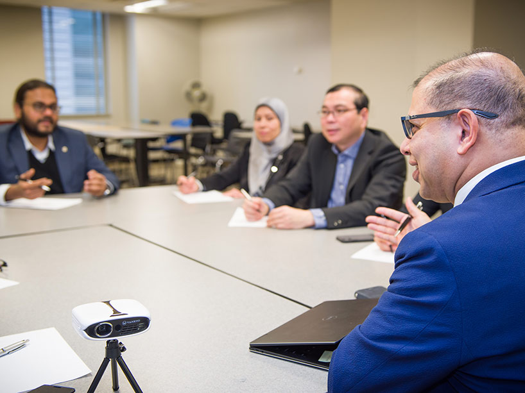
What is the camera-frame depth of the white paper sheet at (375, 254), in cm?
184.0
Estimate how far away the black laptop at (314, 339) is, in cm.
112.6
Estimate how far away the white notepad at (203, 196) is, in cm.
293.6
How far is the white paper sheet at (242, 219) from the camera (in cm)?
235.2
